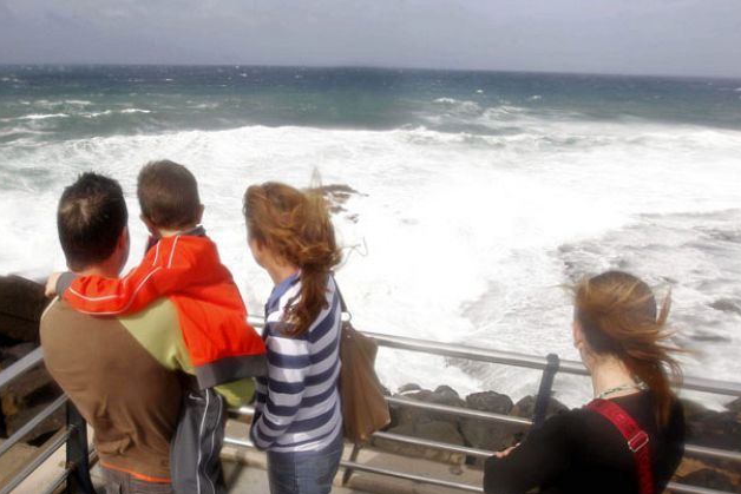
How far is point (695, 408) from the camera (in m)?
6.61
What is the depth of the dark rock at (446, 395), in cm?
650.4
